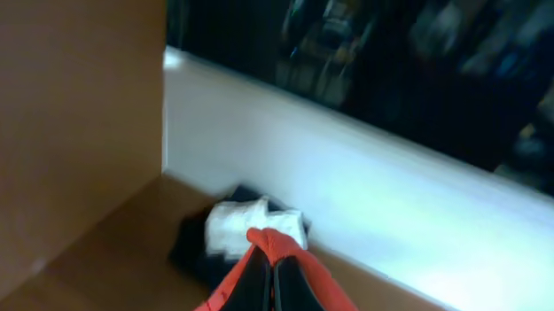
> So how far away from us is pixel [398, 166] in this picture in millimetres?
Roughly 665 mm.
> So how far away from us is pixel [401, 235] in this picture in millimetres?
Roughly 749 mm.
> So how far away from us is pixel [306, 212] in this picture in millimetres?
Roughly 827 mm.
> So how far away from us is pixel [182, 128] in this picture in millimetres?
Roughly 849 mm.
